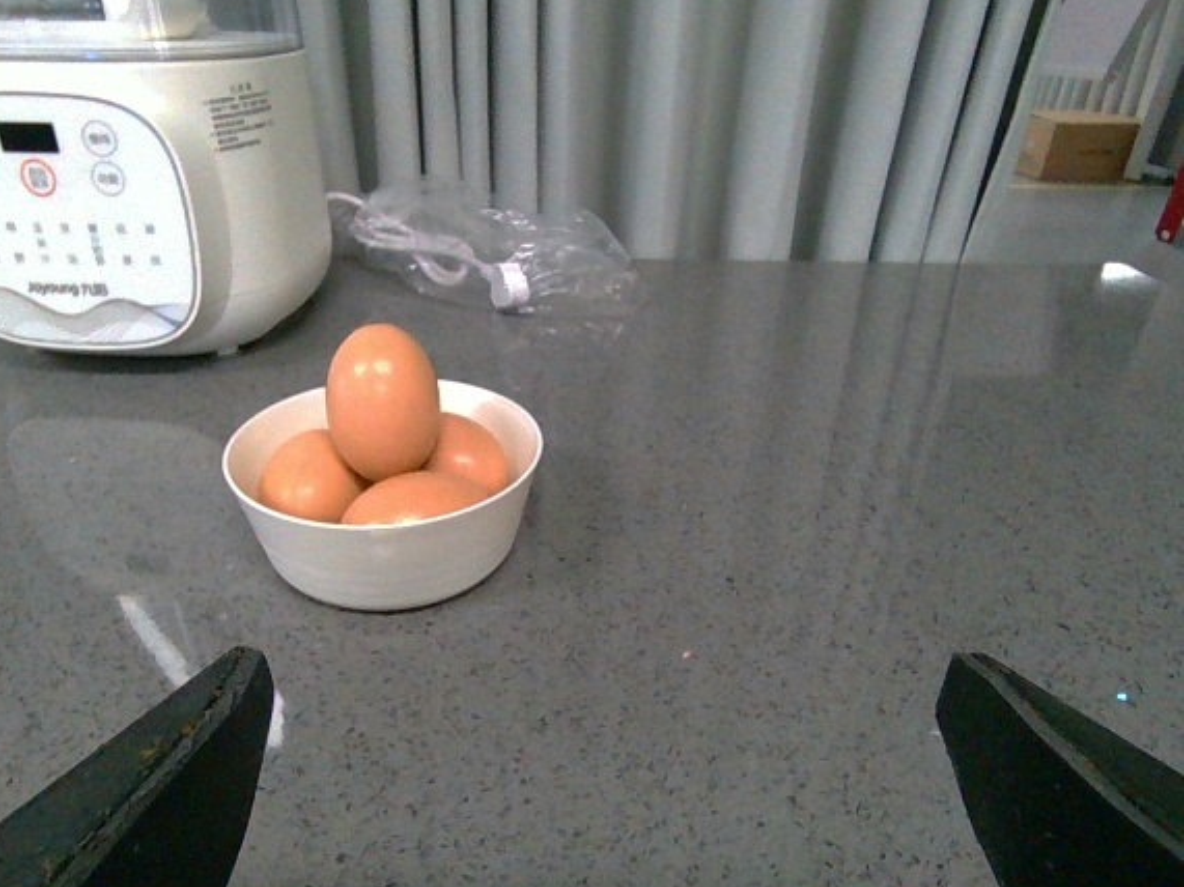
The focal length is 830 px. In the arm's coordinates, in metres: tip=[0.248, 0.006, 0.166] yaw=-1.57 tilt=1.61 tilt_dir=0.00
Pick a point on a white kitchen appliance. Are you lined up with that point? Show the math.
White kitchen appliance: pixel (106, 170)
Going straight down, the gripper lands: below the picture
Gap right in the picture ≈ -0.216 m
Gap up in the picture ≈ 0.361 m
Picture right, in the arm's axes = (cos(yaw), sin(yaw)) = (cos(-1.57), sin(-1.57)) = (0.001, -1.000)
Picture up, in the arm's axes = (-sin(yaw), cos(yaw)) = (1.000, 0.001)
Move = gap right × picture right + gap up × picture up = -0.216 × (0.001, -1.000) + 0.361 × (1.000, 0.001) = (0.361, 0.216) m
Goal = tip + move = (0.248, 0.006) + (0.361, 0.216) = (0.609, 0.222) m
Distance to move = √(0.361² + 0.216²) = 0.421 m
Lined up (within 0.02 m)? 0.421 ≥ 0.02, so no
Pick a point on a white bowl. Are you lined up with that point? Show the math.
White bowl: pixel (386, 550)
Going straight down, the gripper lands: below the picture
Gap right in the picture ≈ -0.054 m
Gap up in the picture ≈ 0.152 m
Picture right, in the arm's axes = (cos(yaw), sin(yaw)) = (cos(-1.57), sin(-1.57)) = (0.001, -1.000)
Picture up, in the arm's axes = (-sin(yaw), cos(yaw)) = (1.000, 0.001)
Move = gap right × picture right + gap up × picture up = -0.054 × (0.001, -1.000) + 0.152 × (1.000, 0.001) = (0.152, 0.054) m
Goal = tip + move = (0.248, 0.006) + (0.152, 0.054) = (0.400, 0.060) m
Distance to move = √(0.152² + 0.054²) = 0.161 m
Lined up (within 0.02 m)? 0.161 ≥ 0.02, so no
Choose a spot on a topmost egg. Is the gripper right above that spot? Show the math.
Topmost egg: pixel (382, 398)
Going straight down, the gripper lands: below the picture
Gap right in the picture ≈ -0.058 m
Gap up in the picture ≈ 0.197 m
Picture right, in the arm's axes = (cos(yaw), sin(yaw)) = (cos(-1.57), sin(-1.57)) = (0.001, -1.000)
Picture up, in the arm's axes = (-sin(yaw), cos(yaw)) = (1.000, 0.001)
Move = gap right × picture right + gap up × picture up = -0.058 × (0.001, -1.000) + 0.197 × (1.000, 0.001) = (0.197, 0.058) m
Goal = tip + move = (0.248, 0.006) + (0.197, 0.058) = (0.445, 0.064) m
Distance to move = √(0.197² + 0.058²) = 0.205 m
Lined up (within 0.02 m)? 0.205 ≥ 0.02, so no
